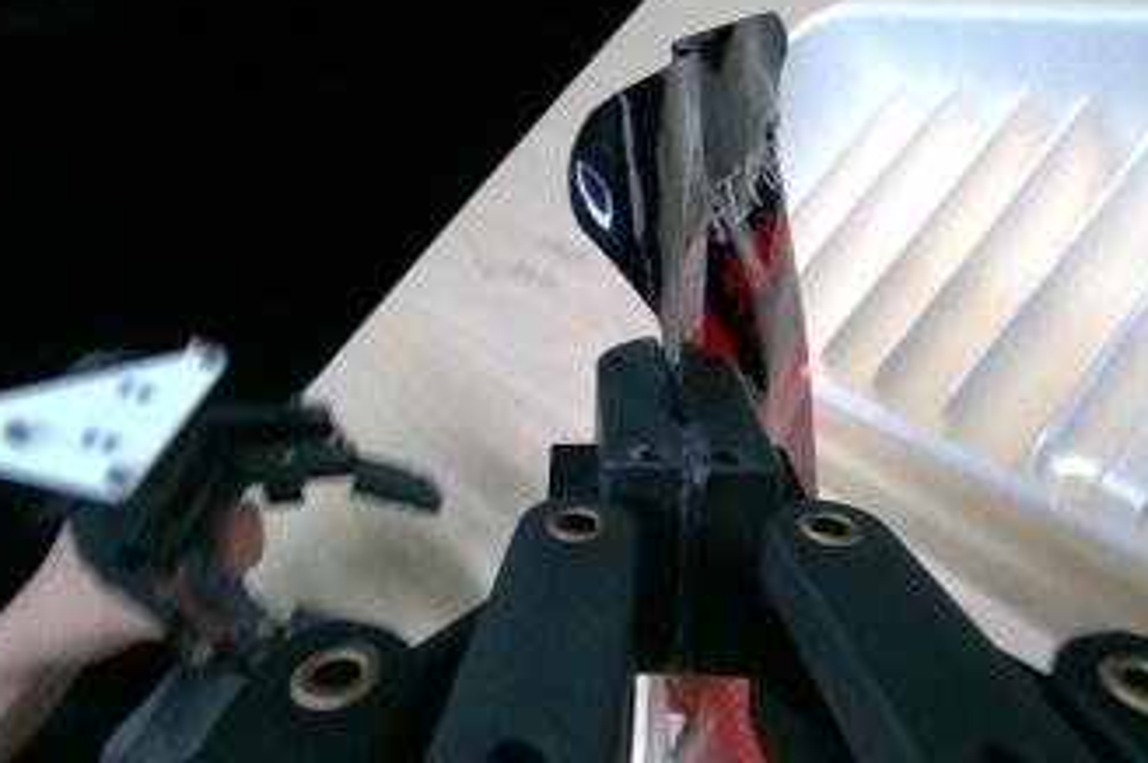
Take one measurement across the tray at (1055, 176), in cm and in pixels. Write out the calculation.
Physical size ≈ 17.6 cm
Edges: (1053, 1), (1053, 530)
Size in pixels = 530 - 1 = 529 px
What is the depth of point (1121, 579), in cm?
23.0
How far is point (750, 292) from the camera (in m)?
0.113
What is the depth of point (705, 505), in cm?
7.6
